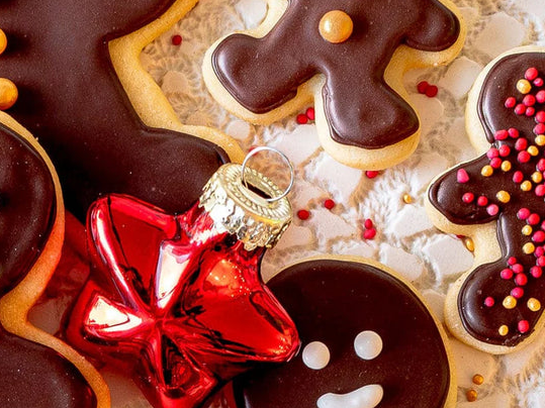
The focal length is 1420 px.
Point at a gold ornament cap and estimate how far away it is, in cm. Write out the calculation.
Location: (248, 203)
Endpoints: (214, 173), (282, 233)
Span in the image = √((282 − 214)² + (233 − 173)²) = 91 px
Real span ≈ 2.0 cm
Distance from the camera = focal length × real span / span in the image = 1420 × 2.0 / 91 = 31.2 cm
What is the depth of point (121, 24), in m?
0.344
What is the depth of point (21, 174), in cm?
31.8
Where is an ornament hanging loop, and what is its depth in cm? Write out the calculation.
Location: (284, 160)
Endpoints: (250, 151), (289, 192)
Span in the image = √((289 − 250)² + (192 − 151)²) = 57 px
Real span ≈ 1.3 cm
Distance from the camera = focal length × real span / span in the image = 1420 × 1.3 / 57 = 32.4 cm
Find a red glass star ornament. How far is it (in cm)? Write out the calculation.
Location: (175, 302)
Endpoints: (88, 233), (284, 361)
Span in the image = √((284 − 88)² + (361 − 233)²) = 234 px
Real span ≈ 5.4 cm
Distance from the camera = focal length × real span / span in the image = 1420 × 5.4 / 234 = 32.8 cm
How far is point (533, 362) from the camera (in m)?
0.355
